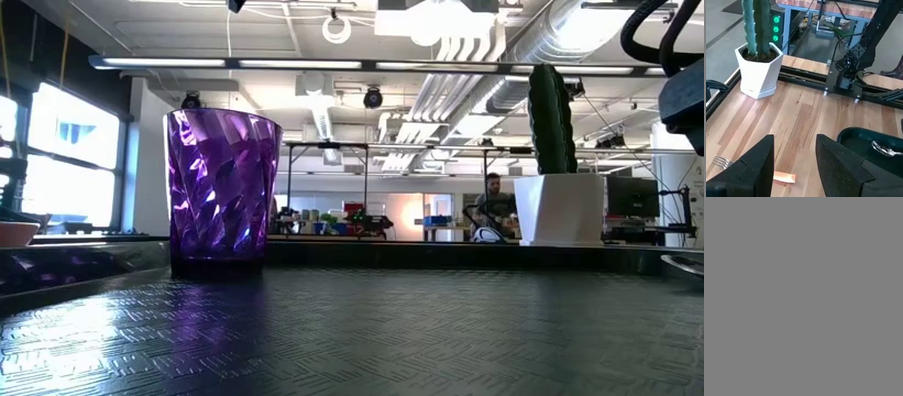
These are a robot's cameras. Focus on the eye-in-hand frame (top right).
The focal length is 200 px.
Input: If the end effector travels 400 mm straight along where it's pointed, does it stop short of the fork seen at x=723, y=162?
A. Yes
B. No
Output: B.
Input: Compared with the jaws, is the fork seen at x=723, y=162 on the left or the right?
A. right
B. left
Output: B.
